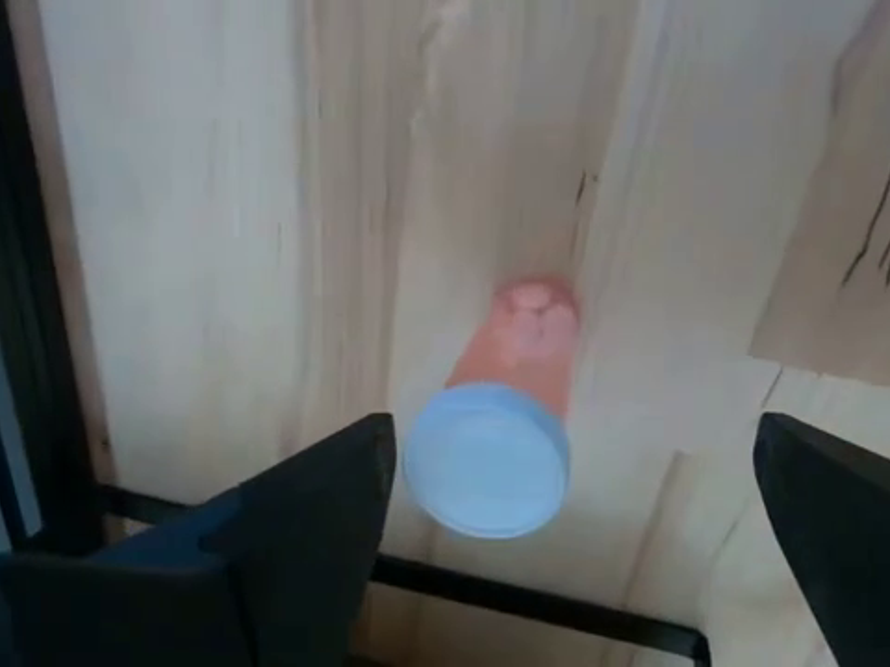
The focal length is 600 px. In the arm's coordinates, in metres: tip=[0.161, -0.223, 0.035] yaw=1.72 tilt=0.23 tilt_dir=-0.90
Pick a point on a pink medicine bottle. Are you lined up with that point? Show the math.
Pink medicine bottle: pixel (488, 454)
Where the gripper would land: (568, 437)
Gap right in the image ~ -0.011 m
Gap up in the image ~ 0.007 m (as if seen from straight overhead; perspective puts the point's pixel below the landing spot)
Image right, in the arm's axes = (cos(yaw), sin(yaw)) = (cos(1.72), sin(1.72)) = (-0.149, 0.989)
Image up, in the arm's axes = (-sin(yaw), cos(yaw)) = (-0.989, -0.149)
Move = gap right * image right + gap up * image up = -0.011 * (-0.149, 0.989) + 0.007 * (-0.989, -0.149) = (-0.005, -0.012) m
New position = tip + move = (0.161, -0.223) + (-0.005, -0.012) = (0.156, -0.235) m
Length of the move = sqrt((-0.005)**2 + (-0.012)**2) = 0.013 m
Lined up (within 0.02 m)? 0.013 < 0.02, so yes
